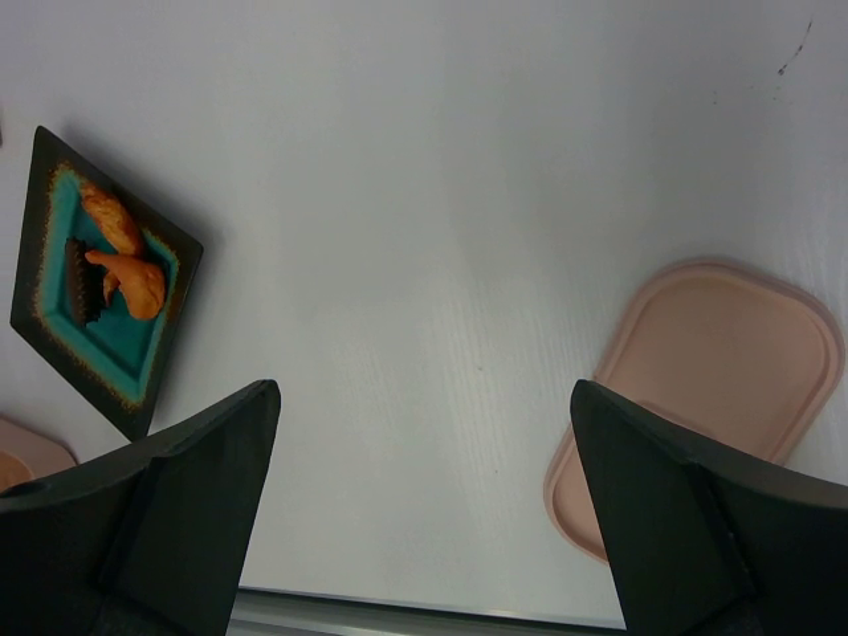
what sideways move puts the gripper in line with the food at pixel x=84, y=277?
28.7 cm left
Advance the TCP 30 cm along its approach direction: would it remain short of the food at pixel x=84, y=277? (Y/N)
N
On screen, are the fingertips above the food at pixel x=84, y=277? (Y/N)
N
